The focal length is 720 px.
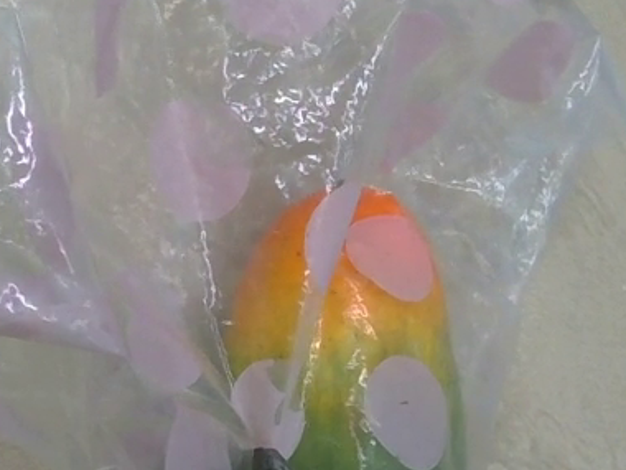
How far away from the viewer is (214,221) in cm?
19.9

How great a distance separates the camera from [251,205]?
0.669 ft

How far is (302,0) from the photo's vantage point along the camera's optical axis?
0.222m

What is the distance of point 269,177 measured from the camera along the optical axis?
20.8 centimetres

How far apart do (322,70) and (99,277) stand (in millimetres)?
91

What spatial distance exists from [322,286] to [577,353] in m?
0.141

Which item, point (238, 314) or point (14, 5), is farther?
point (14, 5)

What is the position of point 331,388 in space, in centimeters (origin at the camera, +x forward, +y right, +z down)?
(15.4, 0.4, 3.3)

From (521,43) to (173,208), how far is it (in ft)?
0.470

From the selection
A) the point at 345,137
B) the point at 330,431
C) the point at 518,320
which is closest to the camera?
the point at 330,431

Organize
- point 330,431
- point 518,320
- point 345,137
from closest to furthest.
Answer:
point 330,431 < point 345,137 < point 518,320

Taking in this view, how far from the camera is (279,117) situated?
0.213 metres

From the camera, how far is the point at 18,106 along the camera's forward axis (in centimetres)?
18.9

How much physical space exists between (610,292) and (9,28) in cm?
22.3

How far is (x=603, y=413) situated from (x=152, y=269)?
176 millimetres

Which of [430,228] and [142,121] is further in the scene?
[430,228]

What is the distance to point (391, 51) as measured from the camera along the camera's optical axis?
9.14 inches

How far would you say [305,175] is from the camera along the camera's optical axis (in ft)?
0.699

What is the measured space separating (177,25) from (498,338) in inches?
5.81

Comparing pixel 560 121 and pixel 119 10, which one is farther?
pixel 560 121

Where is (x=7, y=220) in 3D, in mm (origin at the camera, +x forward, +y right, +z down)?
(182, -81, -4)

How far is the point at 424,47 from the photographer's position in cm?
24.0

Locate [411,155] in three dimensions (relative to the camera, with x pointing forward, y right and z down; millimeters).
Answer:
(236, 31, -25)
